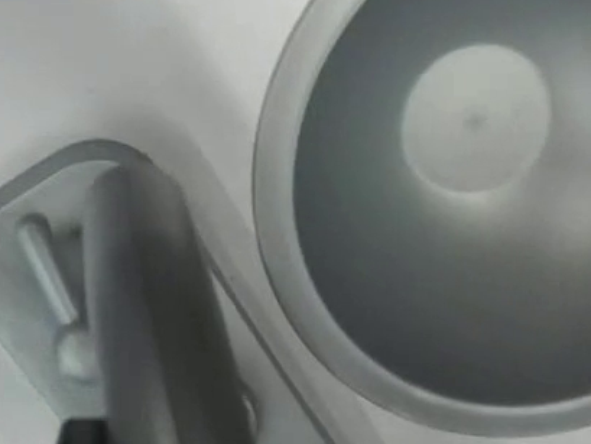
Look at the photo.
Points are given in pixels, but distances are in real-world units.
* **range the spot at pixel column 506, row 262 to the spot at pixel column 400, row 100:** 5.8 centimetres
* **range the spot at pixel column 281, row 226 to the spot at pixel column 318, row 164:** 1.9 centimetres
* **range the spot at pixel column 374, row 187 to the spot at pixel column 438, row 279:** 3.4 centimetres
